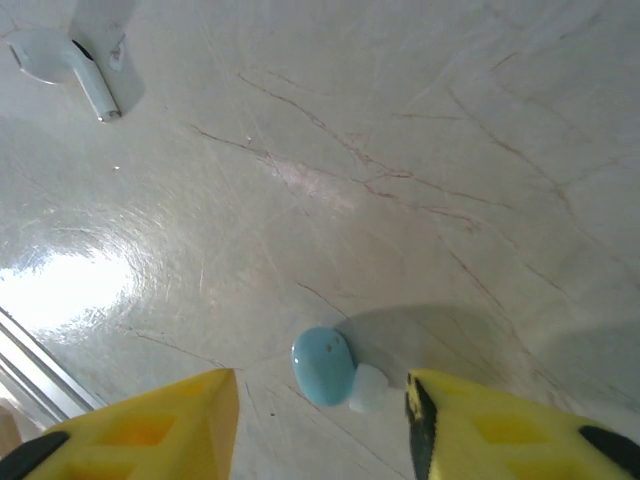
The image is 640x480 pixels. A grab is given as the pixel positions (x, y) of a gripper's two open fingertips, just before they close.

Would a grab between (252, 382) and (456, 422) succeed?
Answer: No

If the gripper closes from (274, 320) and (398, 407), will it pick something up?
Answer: No

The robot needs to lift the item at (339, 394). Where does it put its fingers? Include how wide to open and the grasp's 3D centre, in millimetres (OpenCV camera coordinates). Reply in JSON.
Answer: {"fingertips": [[293, 392], [384, 326]], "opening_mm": 43, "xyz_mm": [5, 34, 110]}

